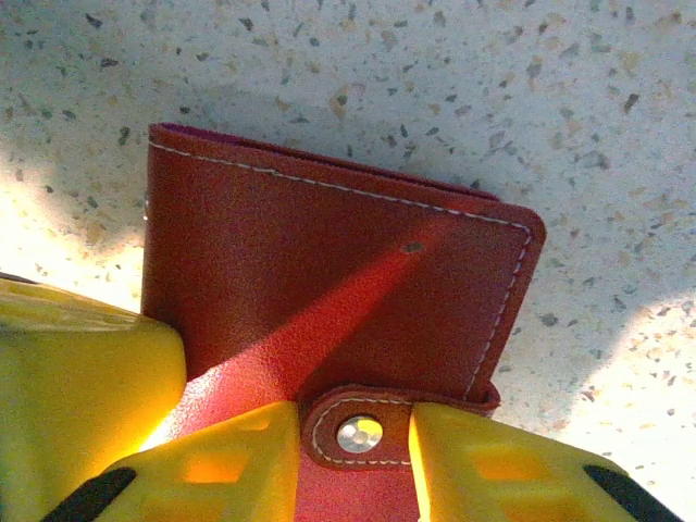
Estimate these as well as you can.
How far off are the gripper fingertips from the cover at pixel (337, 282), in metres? 0.034
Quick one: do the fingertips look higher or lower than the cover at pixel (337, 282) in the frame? lower
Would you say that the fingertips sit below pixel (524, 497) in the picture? no
